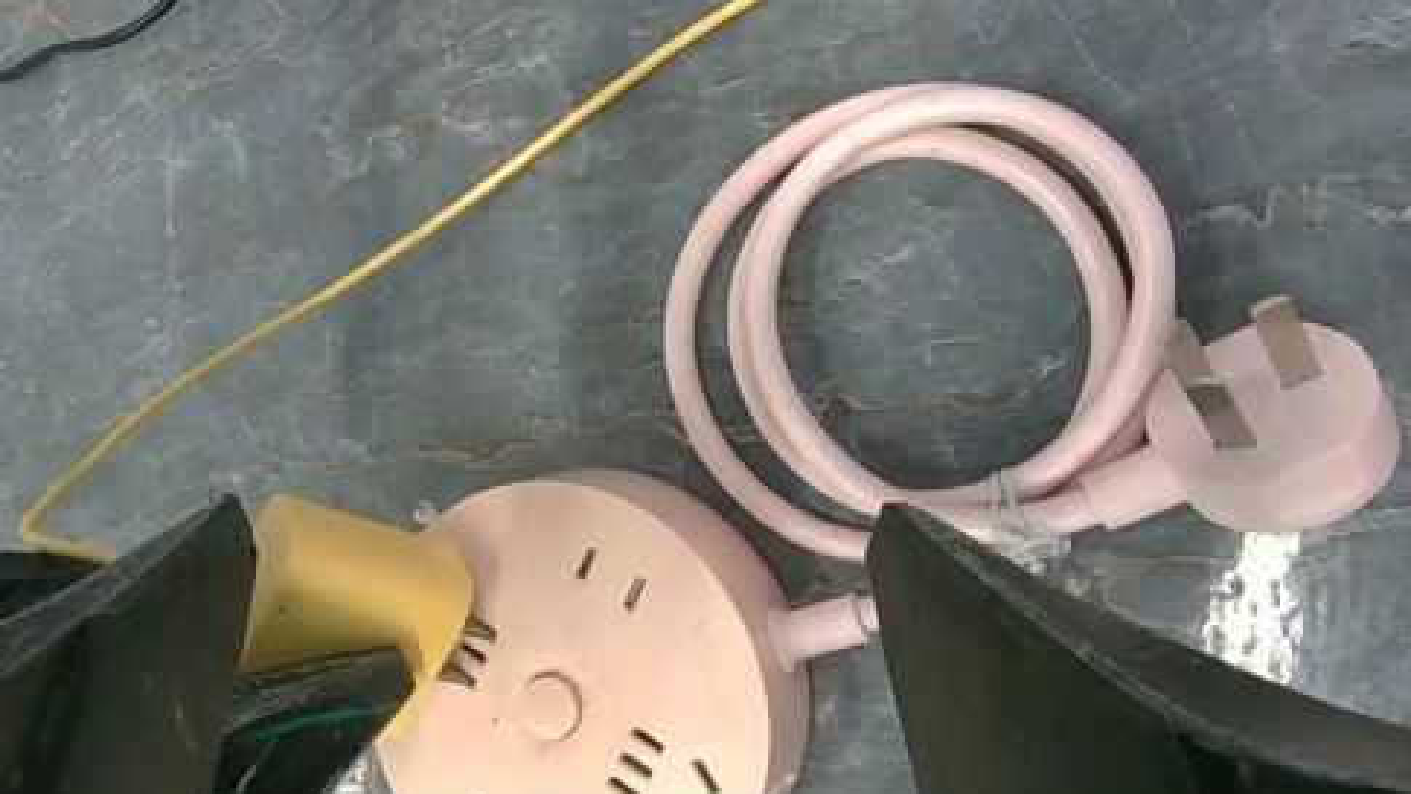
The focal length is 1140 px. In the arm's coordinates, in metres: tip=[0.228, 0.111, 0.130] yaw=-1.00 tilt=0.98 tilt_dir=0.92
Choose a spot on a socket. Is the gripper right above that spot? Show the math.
Socket: pixel (603, 746)
Going straight down, the gripper lands at: (801, 480)
Error right in the picture: about -0.039 m
Error up in the picture: about -0.057 m
Picture right, in the arm's axes = (cos(yaw), sin(yaw)) = (cos(-1.00), sin(-1.00)) = (0.540, -0.841)
Picture up, in the arm's axes = (-sin(yaw), cos(yaw)) = (0.841, 0.540)
Move = error right * picture right + error up * picture up = -0.039 * (0.540, -0.841) + (-0.057) * (0.841, 0.540) = (-0.069, 0.002) m
Goal = tip + move = (0.228, 0.111) + (-0.069, 0.002) = (0.159, 0.113) m
Length of the move = sqrt((-0.069)^2 + 0.002^2) = 0.069 m
Lined up (within 0.02 m)? 0.069 >= 0.02, so no
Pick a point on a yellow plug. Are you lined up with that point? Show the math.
Yellow plug: pixel (344, 586)
Going straight down, the gripper lands at: (801, 480)
Error right in the picture: about -0.075 m
Error up in the picture: about -0.018 m
Picture right, in the arm's axes = (cos(yaw), sin(yaw)) = (cos(-1.00), sin(-1.00)) = (0.540, -0.841)
Picture up, in the arm's axes = (-sin(yaw), cos(yaw)) = (0.841, 0.540)
Move = error right * picture right + error up * picture up = -0.075 * (0.540, -0.841) + (-0.018) * (0.841, 0.540) = (-0.056, 0.053) m
Goal = tip + move = (0.228, 0.111) + (-0.056, 0.053) = (0.172, 0.164) m
Length of the move = sqrt((-0.056)^2 + 0.053^2) = 0.077 m
Lined up (within 0.02 m)? 0.077 >= 0.02, so no
